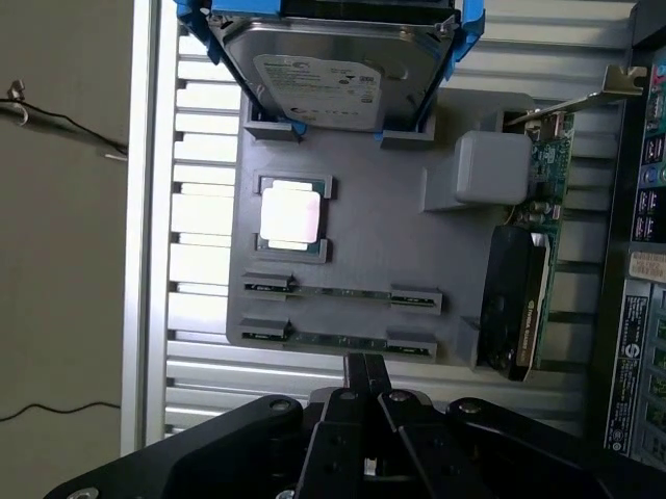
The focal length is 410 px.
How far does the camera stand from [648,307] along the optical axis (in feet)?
0.969

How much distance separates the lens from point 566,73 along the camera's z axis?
305 millimetres

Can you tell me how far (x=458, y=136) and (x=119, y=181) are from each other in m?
1.229

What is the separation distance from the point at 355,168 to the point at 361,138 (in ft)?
0.075

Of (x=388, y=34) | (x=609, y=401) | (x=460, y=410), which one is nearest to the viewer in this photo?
(x=460, y=410)

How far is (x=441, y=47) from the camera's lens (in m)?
0.166

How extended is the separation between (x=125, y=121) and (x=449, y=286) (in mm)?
1258

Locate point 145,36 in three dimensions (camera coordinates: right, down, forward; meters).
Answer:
(-0.144, -0.168, 0.312)

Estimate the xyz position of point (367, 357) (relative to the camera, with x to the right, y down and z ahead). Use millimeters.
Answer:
(13, 38, 151)

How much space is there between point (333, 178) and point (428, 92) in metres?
0.110

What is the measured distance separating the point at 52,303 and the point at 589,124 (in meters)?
1.521

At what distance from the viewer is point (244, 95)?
0.310 meters

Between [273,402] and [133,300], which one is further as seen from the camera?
[133,300]

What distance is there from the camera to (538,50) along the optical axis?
0.305 meters

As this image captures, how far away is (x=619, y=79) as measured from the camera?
7.07 inches

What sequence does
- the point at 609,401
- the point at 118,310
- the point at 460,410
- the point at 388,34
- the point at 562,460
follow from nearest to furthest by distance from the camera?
the point at 562,460 < the point at 460,410 < the point at 388,34 < the point at 609,401 < the point at 118,310

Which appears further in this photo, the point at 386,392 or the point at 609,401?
the point at 609,401

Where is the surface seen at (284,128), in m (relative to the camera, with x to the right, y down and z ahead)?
(-0.031, -0.083, 0.271)

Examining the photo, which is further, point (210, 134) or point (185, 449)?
point (210, 134)

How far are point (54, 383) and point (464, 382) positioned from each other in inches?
58.39

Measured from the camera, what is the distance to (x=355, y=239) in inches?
12.24

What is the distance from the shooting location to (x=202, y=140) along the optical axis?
1.052ft

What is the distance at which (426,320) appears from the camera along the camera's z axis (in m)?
0.312
